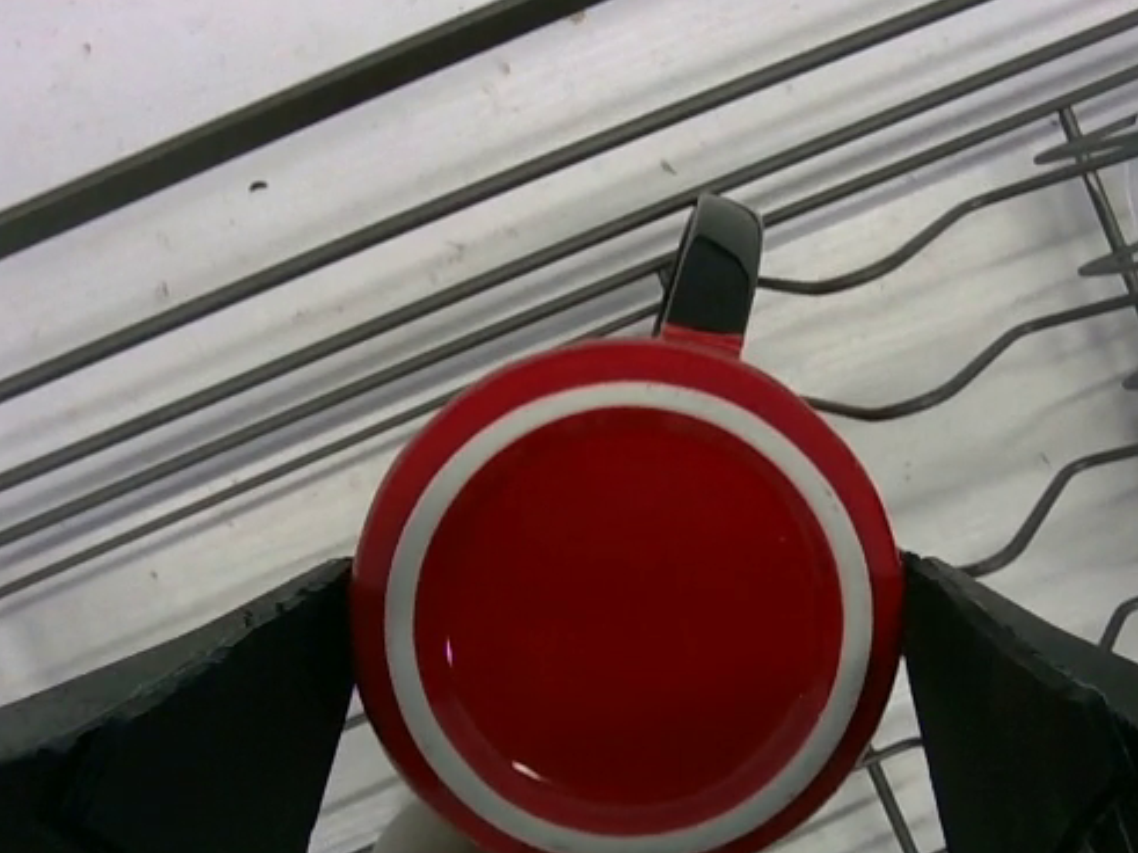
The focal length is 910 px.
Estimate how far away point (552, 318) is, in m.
0.24
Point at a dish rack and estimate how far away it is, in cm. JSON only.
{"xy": [1090, 110], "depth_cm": 24.5}
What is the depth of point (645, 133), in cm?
23.7
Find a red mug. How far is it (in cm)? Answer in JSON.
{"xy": [626, 576], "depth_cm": 13.5}
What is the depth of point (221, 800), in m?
0.10
